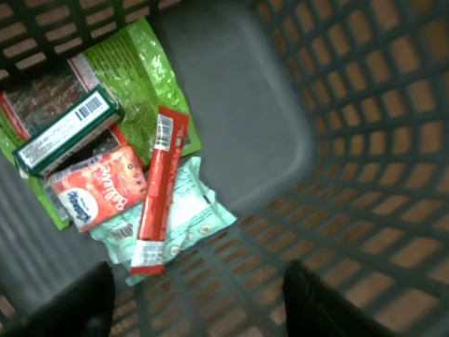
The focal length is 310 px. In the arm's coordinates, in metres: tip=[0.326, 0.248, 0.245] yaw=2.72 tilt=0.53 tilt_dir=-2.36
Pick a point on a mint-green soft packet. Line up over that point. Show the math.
Mint-green soft packet: pixel (195, 220)
Going straight down, the gripper lands at: (158, 213)
Error right in the picture ≈ 0.036 m
Error up in the picture ≈ -0.009 m
Picture right, in the arm's axes = (cos(yaw), sin(yaw)) = (cos(2.72), sin(2.72)) = (-0.912, 0.409)
Picture up, in the arm's axes = (-sin(yaw), cos(yaw)) = (-0.409, -0.912)
Move = error right * picture right + error up * picture up = 0.036 * (-0.912, 0.409) + (-0.009) * (-0.409, -0.912) = (-0.029, 0.023) m
Target = tip + move = (0.326, 0.248) + (-0.029, 0.023) = (0.297, 0.271) m
Length of the move = sqrt((-0.029)^2 + 0.023^2) = 0.037 m
Lined up before moving (within 0.02 m)? 0.037 >= 0.02, so no
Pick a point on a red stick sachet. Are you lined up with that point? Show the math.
Red stick sachet: pixel (155, 192)
Going straight down, the gripper lands at: (158, 213)
Error right in the picture ≈ -0.003 m
Error up in the picture ≈ 0.018 m
Picture right, in the arm's axes = (cos(yaw), sin(yaw)) = (cos(2.72), sin(2.72)) = (-0.912, 0.409)
Picture up, in the arm's axes = (-sin(yaw), cos(yaw)) = (-0.409, -0.912)
Move = error right * picture right + error up * picture up = -0.003 * (-0.912, 0.409) + 0.018 * (-0.409, -0.912) = (-0.005, -0.018) m
Target = tip + move = (0.326, 0.248) + (-0.005, -0.018) = (0.321, 0.230) m
Length of the move = sqrt((-0.005)^2 + (-0.018)^2) = 0.019 m
Lined up (within 0.02 m)? 0.019 < 0.02, so yes
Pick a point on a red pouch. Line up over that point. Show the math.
Red pouch: pixel (102, 187)
Going straight down, the gripper lands at: (158, 213)
Error right in the picture ≈ -0.048 m
Error up in the picture ≈ 0.022 m
Picture right, in the arm's axes = (cos(yaw), sin(yaw)) = (cos(2.72), sin(2.72)) = (-0.912, 0.409)
Picture up, in the arm's axes = (-sin(yaw), cos(yaw)) = (-0.409, -0.912)
Move = error right * picture right + error up * picture up = -0.048 * (-0.912, 0.409) + 0.022 * (-0.409, -0.912) = (0.035, -0.040) m
Target = tip + move = (0.326, 0.248) + (0.035, -0.040) = (0.361, 0.208) m
Length of the move = sqrt(0.035^2 + (-0.040)^2) = 0.053 m
Lined up before moving (within 0.02 m)? 0.053 >= 0.02, so no
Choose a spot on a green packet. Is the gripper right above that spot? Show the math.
Green packet: pixel (144, 70)
Going straight down, the gripper lands at: (158, 213)
Error right in the picture ≈ -0.015 m
Error up in the picture ≈ 0.136 m
Picture right, in the arm's axes = (cos(yaw), sin(yaw)) = (cos(2.72), sin(2.72)) = (-0.912, 0.409)
Picture up, in the arm's axes = (-sin(yaw), cos(yaw)) = (-0.409, -0.912)
Move = error right * picture right + error up * picture up = -0.015 * (-0.912, 0.409) + 0.136 * (-0.409, -0.912) = (-0.042, -0.130) m
Target = tip + move = (0.326, 0.248) + (-0.042, -0.130) = (0.284, 0.118) m
Length of the move = sqrt((-0.042)^2 + (-0.130)^2) = 0.137 m
Lined up (within 0.02 m)? 0.137 >= 0.02, so no
